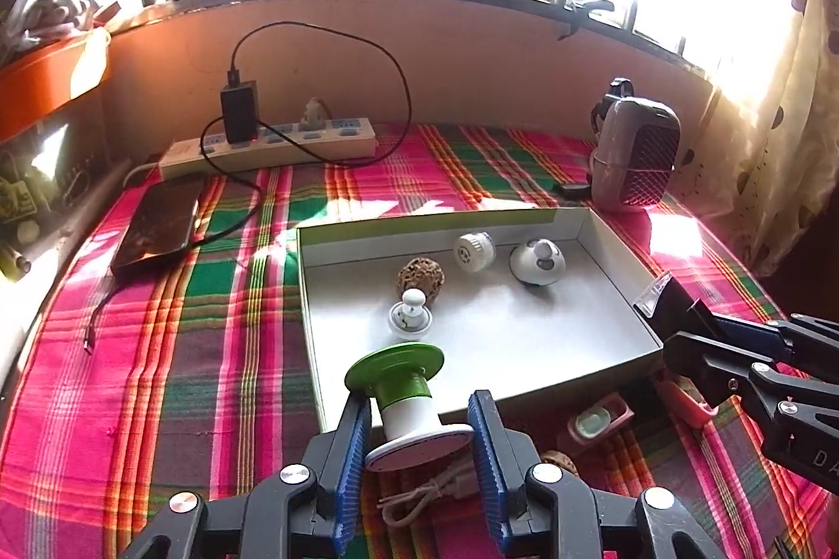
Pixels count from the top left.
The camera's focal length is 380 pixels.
<question>In a coordinate system for this image where y increases upward, would the round white cap at x=474, y=252 get a higher y value than the power strip?</question>
<answer>no</answer>
<question>After rotating the image 360 degrees, is the power strip on the left or right of the black block at x=671, y=305?</question>
<answer>left</answer>
<question>Rejecting the object shown lower in the frame, which of the power strip or the round white cap at x=474, y=252 would be chosen?</question>
<answer>the power strip</answer>
<question>If the round white cap at x=474, y=252 stays put and the power strip is nudged so they touch, which way is the power strip nudged, left or right, as the camera sees it?</question>
<answer>right</answer>
<question>If a sheet slid horizontally across the camera's lens and covered the round white cap at x=474, y=252 before the dark phone, which side did it come in from, left or right?</question>
<answer>right</answer>
<question>In a camera coordinate system whose z axis points into the scene, would the power strip sit at a higher z than the black block at x=671, y=305?</question>
<answer>yes</answer>
